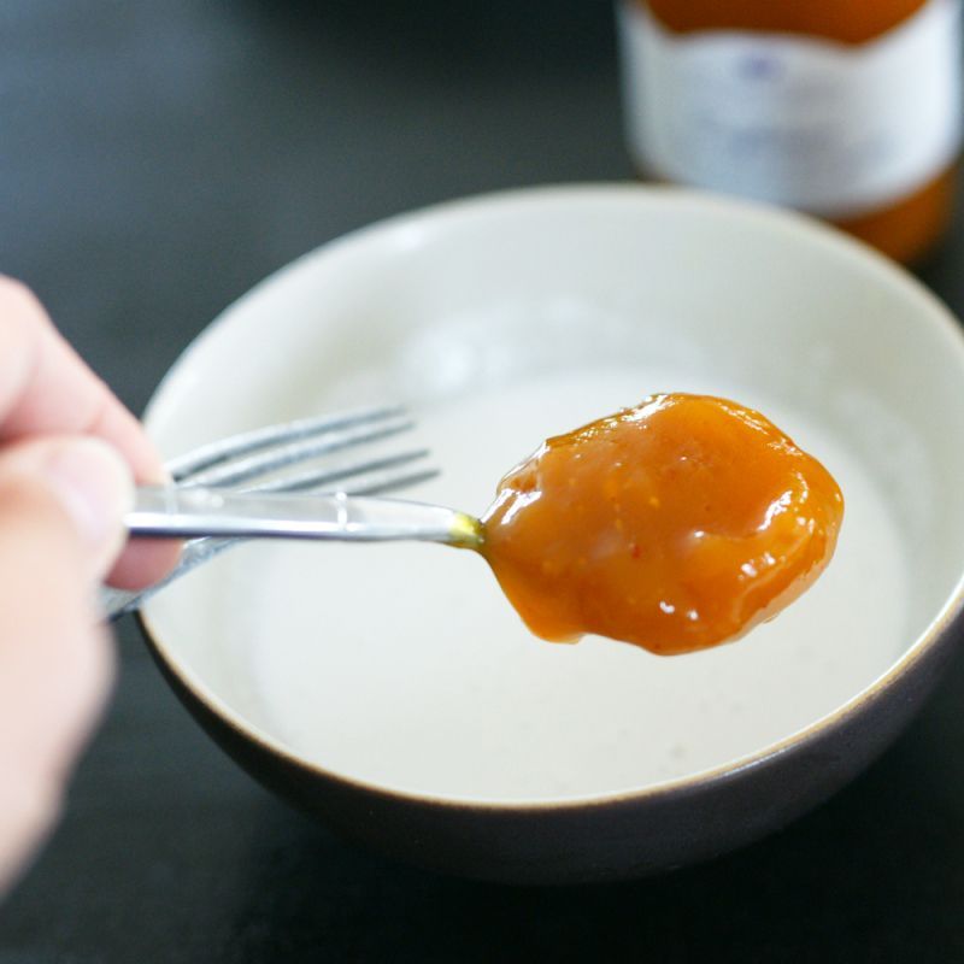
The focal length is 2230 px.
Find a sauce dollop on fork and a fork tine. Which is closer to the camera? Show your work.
Sauce dollop on fork: pixel (662, 524), depth ≈ 32.7 cm
Fork tine: pixel (274, 439), depth ≈ 39.6 cm
Comparison: 32.7 < 39.6
Closer: sauce dollop on fork
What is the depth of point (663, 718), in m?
0.365
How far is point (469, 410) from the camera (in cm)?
44.5
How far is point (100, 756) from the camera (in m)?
0.390
